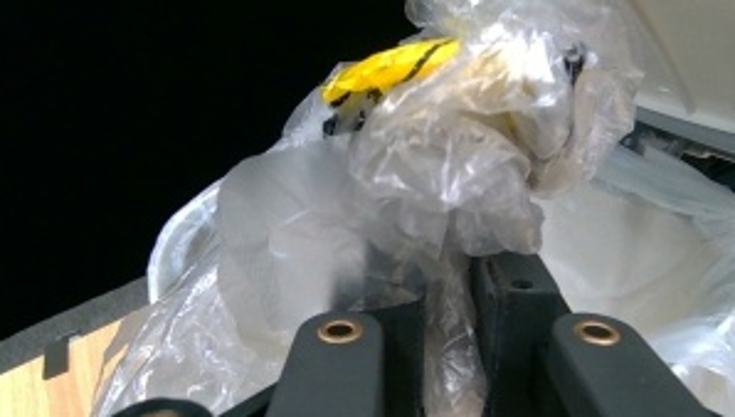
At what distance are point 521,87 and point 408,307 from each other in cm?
4.0

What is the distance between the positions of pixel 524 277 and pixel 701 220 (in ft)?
0.477

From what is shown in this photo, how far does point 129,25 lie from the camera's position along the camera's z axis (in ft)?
3.478

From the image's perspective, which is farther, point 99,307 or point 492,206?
point 99,307

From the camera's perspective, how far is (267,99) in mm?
1242

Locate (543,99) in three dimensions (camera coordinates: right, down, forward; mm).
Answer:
(29, -18, 86)

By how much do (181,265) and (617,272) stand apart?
193mm

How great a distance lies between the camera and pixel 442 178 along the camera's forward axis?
0.085 m

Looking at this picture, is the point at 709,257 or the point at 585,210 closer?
the point at 709,257

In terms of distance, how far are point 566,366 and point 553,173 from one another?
0.124 feet

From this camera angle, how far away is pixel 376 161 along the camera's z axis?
0.283 feet

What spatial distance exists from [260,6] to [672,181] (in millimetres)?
1071

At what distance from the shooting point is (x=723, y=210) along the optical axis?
0.183 metres

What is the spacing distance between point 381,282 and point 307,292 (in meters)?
0.013

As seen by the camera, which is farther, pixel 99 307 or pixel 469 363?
pixel 99 307

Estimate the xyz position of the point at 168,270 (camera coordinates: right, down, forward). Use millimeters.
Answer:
(-75, 23, 205)

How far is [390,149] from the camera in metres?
0.086

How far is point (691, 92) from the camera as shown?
18.9cm

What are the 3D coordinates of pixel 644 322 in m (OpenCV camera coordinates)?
(0.123, 0.050, 0.229)

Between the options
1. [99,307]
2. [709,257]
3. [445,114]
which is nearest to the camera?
[445,114]

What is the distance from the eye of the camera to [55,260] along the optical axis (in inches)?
48.99

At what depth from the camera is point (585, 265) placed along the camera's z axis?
0.262 metres

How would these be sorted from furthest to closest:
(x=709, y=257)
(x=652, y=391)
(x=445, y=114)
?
(x=709, y=257), (x=445, y=114), (x=652, y=391)
